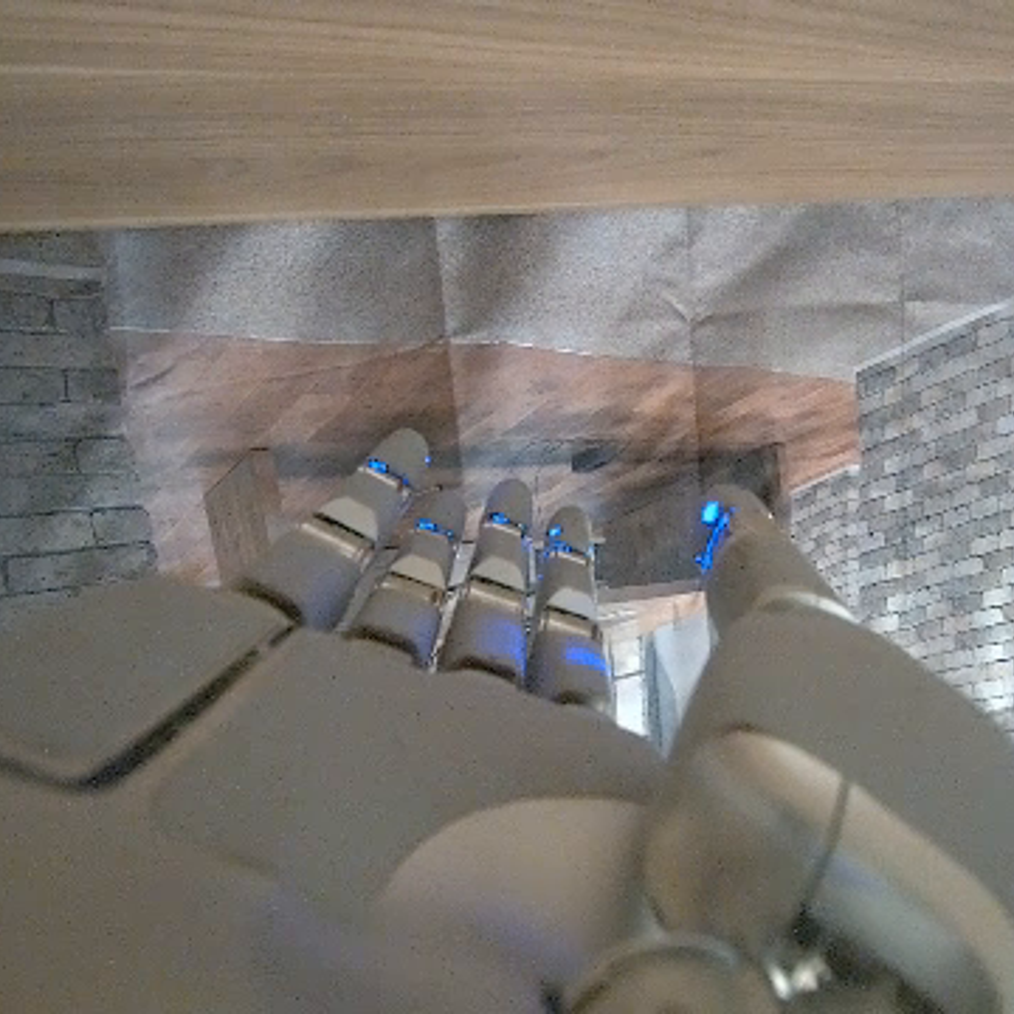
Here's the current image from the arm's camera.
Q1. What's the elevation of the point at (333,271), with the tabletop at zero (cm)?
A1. 3.0

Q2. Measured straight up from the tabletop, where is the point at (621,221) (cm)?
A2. 0.0

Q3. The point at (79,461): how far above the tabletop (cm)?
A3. 14.8

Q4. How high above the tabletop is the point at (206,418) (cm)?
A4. 12.7

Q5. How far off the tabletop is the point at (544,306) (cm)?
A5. 6.5

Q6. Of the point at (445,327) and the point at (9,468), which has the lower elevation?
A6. point at (445,327)

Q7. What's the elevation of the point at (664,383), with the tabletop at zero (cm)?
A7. 12.9

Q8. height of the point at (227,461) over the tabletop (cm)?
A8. 15.7

